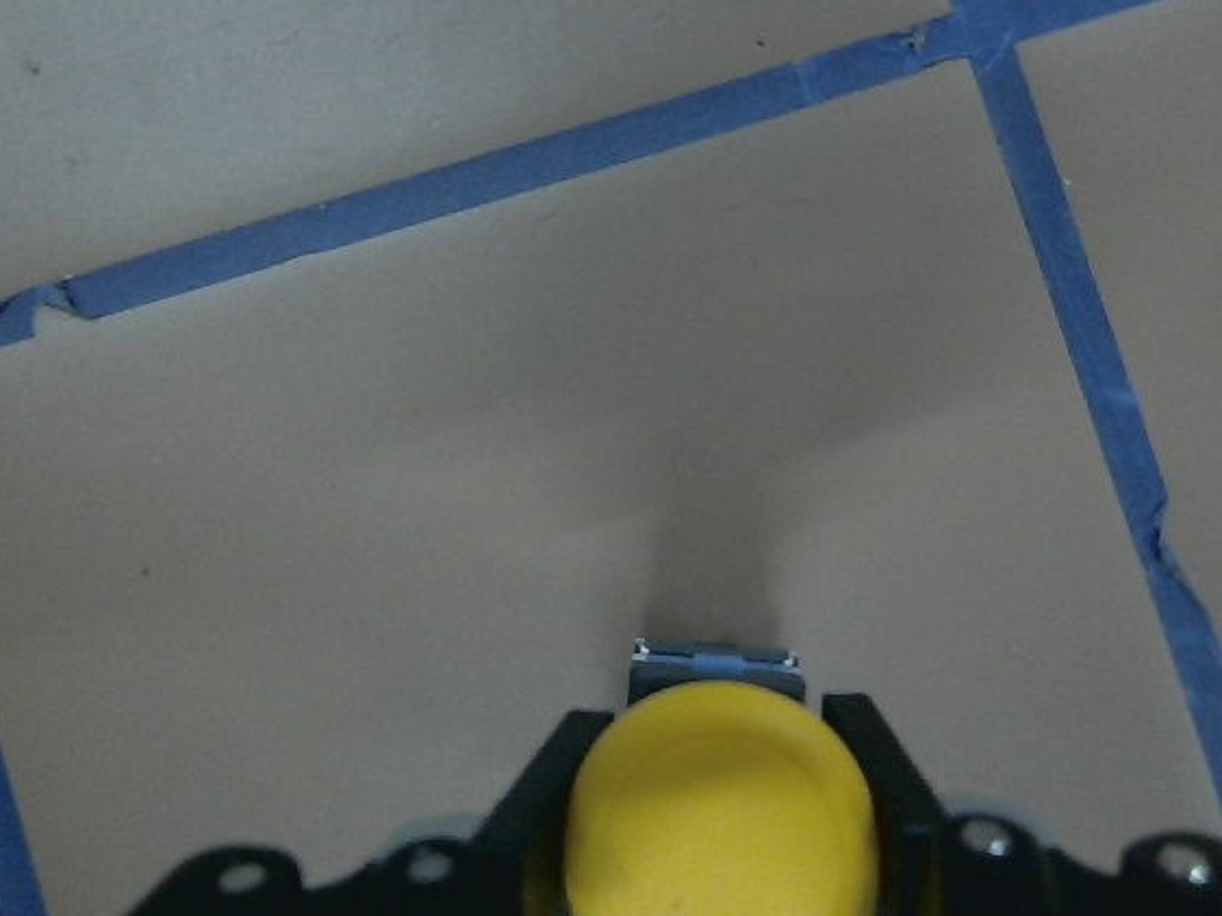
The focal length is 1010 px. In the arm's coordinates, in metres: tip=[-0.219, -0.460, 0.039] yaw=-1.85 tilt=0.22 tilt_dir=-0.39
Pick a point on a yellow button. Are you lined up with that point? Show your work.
Yellow button: pixel (721, 797)
Spot straight below the gripper: (710, 758)
Gap right in the picture ≈ -0.002 m
Gap up in the picture ≈ 0.002 m
Picture right, in the arm's axes = (cos(yaw), sin(yaw)) = (cos(-1.85), sin(-1.85)) = (-0.276, -0.961)
Picture up, in the arm's axes = (-sin(yaw), cos(yaw)) = (0.961, -0.276)
Move = gap right · picture right + gap up · picture up = -0.002 · (-0.276, -0.961) + 0.002 · (0.961, -0.276) = (0.002, 0.001) m
Goal = tip + move = (-0.219, -0.460) + (0.002, 0.001) = (-0.217, -0.459) m
Length of the move = √(0.002² + 0.001²) = 0.002 m
Lined up (within 0.02 m)? 0.002 < 0.02, so yes
